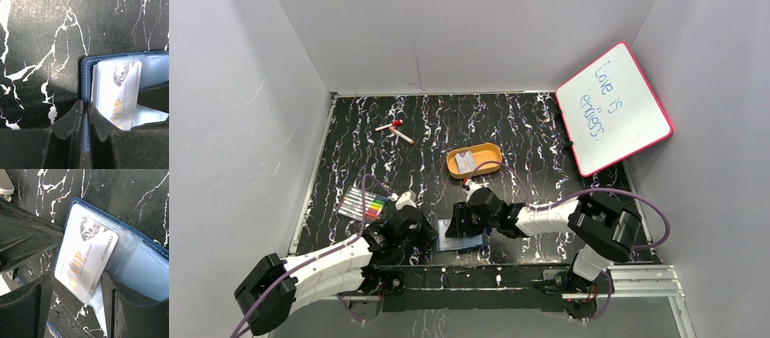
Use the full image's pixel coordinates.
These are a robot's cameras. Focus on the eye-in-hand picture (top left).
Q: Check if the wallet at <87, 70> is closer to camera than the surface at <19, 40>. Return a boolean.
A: False
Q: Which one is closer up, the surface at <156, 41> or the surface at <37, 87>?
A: The closer one is the surface at <37, 87>.
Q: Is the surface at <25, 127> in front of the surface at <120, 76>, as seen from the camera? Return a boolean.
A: True
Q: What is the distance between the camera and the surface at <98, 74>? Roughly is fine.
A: Roughly 5 inches from the viewpoint.
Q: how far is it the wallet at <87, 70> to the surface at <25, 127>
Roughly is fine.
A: roughly 3 inches
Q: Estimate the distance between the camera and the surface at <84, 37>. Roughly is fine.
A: Roughly 5 inches from the viewpoint.
